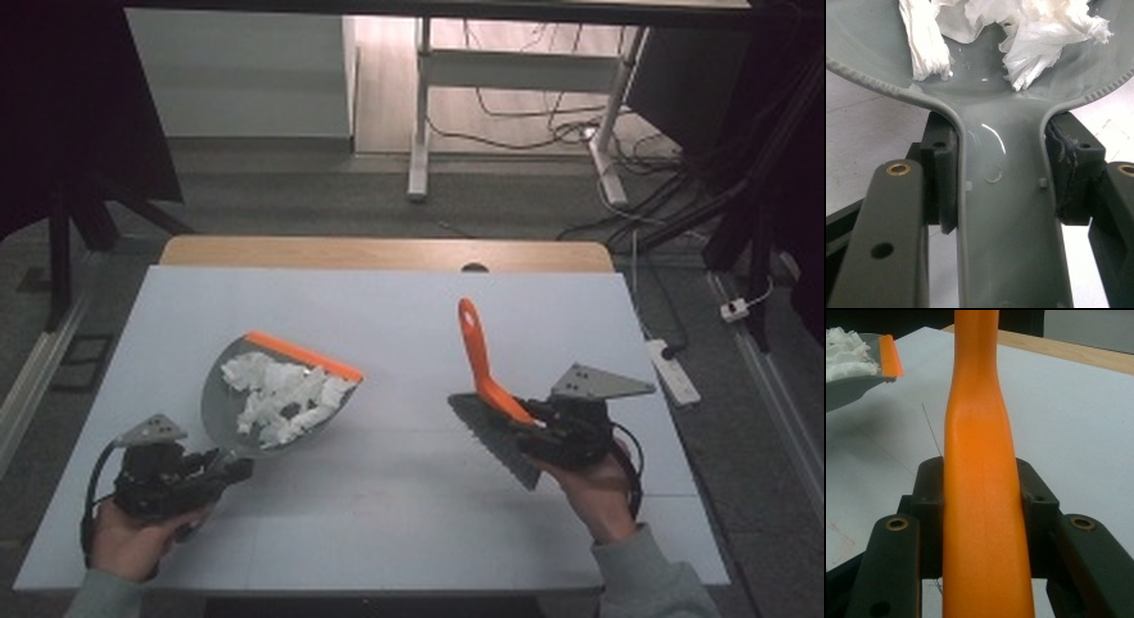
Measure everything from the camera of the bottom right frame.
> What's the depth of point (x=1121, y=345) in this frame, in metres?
around 1.534 metres
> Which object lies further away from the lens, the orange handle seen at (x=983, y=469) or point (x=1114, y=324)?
point (x=1114, y=324)
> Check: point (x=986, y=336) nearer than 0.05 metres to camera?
no
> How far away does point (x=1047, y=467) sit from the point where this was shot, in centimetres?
around 28.5 centimetres
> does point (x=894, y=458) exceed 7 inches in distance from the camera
yes
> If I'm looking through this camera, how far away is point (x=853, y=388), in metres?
around 0.236 metres
